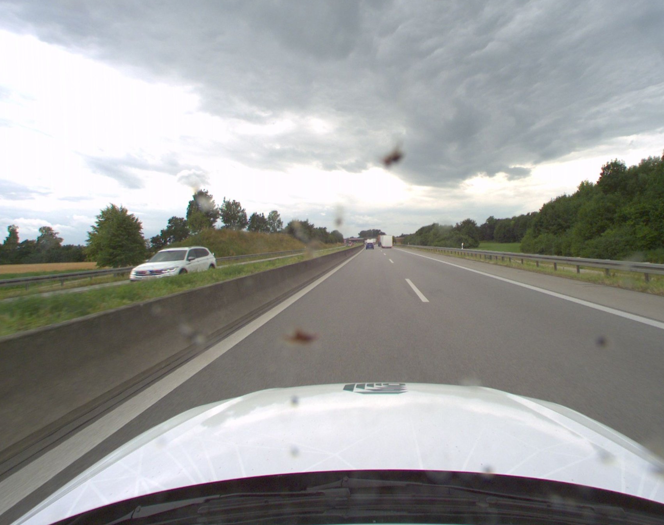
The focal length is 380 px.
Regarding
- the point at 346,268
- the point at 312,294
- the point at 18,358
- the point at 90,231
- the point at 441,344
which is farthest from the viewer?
the point at 90,231

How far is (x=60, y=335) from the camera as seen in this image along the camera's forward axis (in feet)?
12.7

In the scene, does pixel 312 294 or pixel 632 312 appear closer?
pixel 632 312

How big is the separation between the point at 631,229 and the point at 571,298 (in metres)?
44.3

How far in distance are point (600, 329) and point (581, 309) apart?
1982mm

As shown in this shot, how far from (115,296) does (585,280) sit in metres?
13.9

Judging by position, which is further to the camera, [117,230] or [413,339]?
[117,230]

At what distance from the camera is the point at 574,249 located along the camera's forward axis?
5266 centimetres

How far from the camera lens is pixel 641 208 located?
42.1 m

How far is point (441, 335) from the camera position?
19.8 ft

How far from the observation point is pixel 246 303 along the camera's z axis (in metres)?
8.52

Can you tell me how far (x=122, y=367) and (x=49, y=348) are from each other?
89 centimetres

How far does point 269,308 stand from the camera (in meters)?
9.26

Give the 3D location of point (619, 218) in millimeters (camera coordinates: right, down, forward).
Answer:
(37498, -5648, 45634)

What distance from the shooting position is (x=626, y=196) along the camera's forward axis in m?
56.8

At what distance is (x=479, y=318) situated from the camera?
23.7ft

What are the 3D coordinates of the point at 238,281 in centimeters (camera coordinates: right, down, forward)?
(-197, 39, 849)

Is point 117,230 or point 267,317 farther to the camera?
point 117,230

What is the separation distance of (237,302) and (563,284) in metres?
10.1

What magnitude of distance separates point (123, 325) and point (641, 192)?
69168mm

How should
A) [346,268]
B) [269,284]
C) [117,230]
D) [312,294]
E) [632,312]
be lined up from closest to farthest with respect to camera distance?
1. [632,312]
2. [269,284]
3. [312,294]
4. [346,268]
5. [117,230]

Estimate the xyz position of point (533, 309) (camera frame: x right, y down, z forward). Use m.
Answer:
(4.42, 1.00, 7.94)

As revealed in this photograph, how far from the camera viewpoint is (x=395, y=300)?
9.90 m
